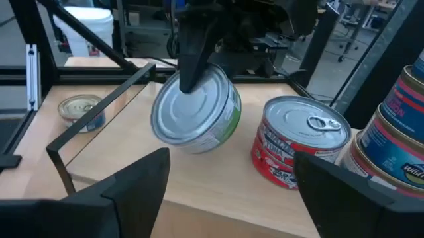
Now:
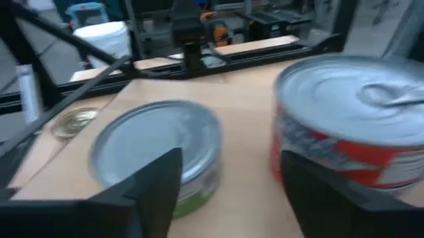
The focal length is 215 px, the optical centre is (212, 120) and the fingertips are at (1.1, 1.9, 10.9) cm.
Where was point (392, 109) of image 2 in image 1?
[320, 131]
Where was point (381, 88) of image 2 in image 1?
[318, 120]
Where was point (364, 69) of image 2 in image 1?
[314, 108]
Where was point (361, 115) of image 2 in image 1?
[306, 132]
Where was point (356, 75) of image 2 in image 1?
[308, 110]
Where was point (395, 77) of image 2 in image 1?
[327, 115]
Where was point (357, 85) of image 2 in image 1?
[307, 116]
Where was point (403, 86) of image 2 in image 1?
[328, 121]
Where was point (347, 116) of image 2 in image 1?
[299, 131]
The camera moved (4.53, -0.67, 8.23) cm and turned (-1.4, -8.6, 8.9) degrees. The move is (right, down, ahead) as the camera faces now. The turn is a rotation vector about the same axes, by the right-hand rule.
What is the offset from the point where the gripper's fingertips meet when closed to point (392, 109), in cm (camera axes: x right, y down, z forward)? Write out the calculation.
Match in image 1: (320, 131)
Lens distortion: small
Without the rotation = (320, 131) rotated by (1.4, 8.6, -8.9) degrees = (364, 105)
Parallax in x = 364 - 392 = -28 px
Pixels from centre = 364 - 212 = 152 px
Depth = (focal length · move right - pixels from centre · move ahead) / parallax = (215 · 4.53 - 152 · 8.23) / (-28) = (973.95 - 1250.96) / (-28) = -277.01 / (-28) = 9.9 cm
Right of the camera = (x - centre x) · depth / focal length = (392 - 212) · 9.9 / 215 = 8.3 cm
Down from the camera = (y - centre y) · depth / focal length = (109 - 120) · 9.9 / 215 = -0.5 cm
Offset = (right, down, depth) - fingertips = (8.3, -0.5, 9.9) - (1.1, 1.9, 10.9) = (7.2, -2.4, -1.0) cm
Between the fingers? no
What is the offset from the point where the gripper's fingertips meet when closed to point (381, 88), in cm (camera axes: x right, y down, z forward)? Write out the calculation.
Match in image 1: (318, 120)
Lens distortion: small
Without the rotation = (318, 120) rotated by (1.4, 8.6, -8.9) degrees = (360, 94)
Parallax in x = 360 - 381 = -21 px
Pixels from centre = 360 - 212 = 148 px
Depth = (focal length · move right - pixels from centre · move ahead) / parallax = (215 · 4.53 - 148 · 8.23) / (-21) = (973.95 - 1218.04) / (-21) = -244.09 / (-21) = 11.6 cm
Right of the camera = (x - centre x) · depth / focal length = (381 - 212) · 11.6 / 215 = 9.1 cm
Down from the camera = (y - centre y) · depth / focal length = (88 - 120) · 11.6 / 215 = -1.7 cm
Offset = (right, down, depth) - fingertips = (9.1, -1.7, 11.6) - (1.1, 1.9, 10.9) = (8.0, -3.6, 0.7) cm
Between the fingers? no
